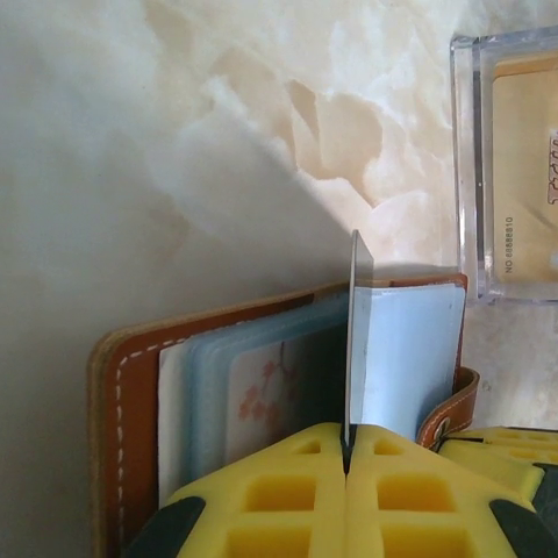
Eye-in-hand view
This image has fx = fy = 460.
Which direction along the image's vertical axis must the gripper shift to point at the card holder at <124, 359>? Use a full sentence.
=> To line up on the card holder at <124, 359>, the camera view shows the gripper should go up.
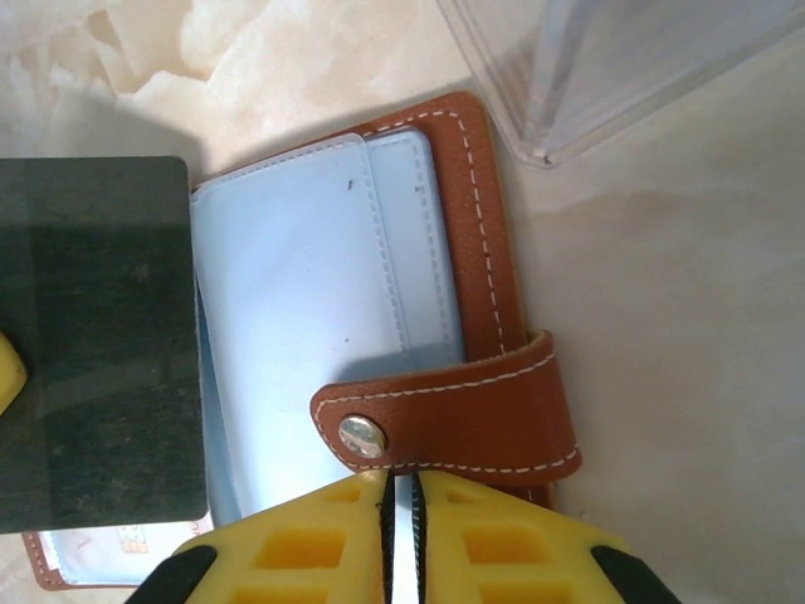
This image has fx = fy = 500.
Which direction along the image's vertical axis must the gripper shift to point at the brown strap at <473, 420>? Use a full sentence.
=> To line up on the brown strap at <473, 420>, the camera view shows the gripper should go up.
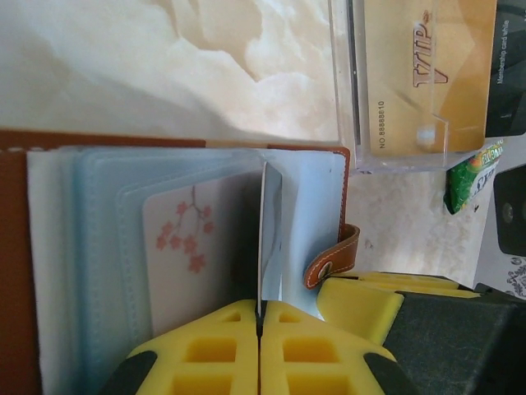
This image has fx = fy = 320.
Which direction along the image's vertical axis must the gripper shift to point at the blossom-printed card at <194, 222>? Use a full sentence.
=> To line up on the blossom-printed card at <194, 222>, the camera view shows the gripper should go up.
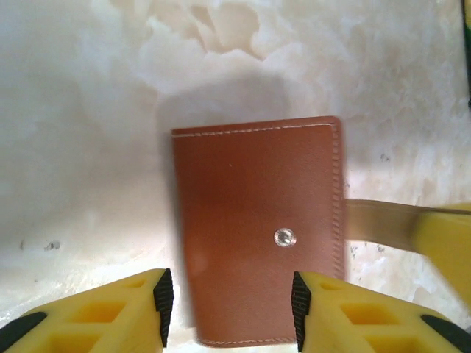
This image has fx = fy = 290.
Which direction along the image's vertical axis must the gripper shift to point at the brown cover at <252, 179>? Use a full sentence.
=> To line up on the brown cover, the camera view shows the gripper should go up.
